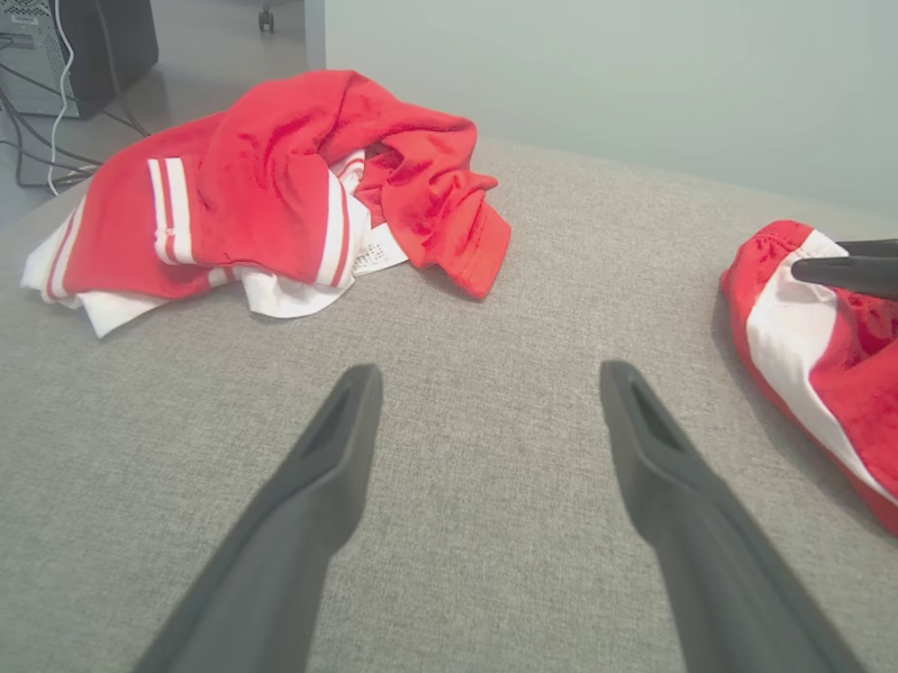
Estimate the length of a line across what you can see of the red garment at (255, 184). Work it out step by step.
True size: about 20.7 cm
Endpoints: (90, 185), (495, 183)
Size in pixels = sqrt((495 - 90)^2 + (185 - 183)^2) = 405 px
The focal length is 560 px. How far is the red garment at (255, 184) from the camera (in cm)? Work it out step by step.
Depth = focal length * true size / size in pixels = 560 * 20.7 / 405 = 28.6 cm
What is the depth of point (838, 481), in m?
0.228
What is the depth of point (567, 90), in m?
0.719
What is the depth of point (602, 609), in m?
0.183
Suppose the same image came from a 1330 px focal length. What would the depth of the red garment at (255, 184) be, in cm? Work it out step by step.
Depth = focal length * true size / size in pixels = 1330 * 20.7 / 405 = 68.0 cm
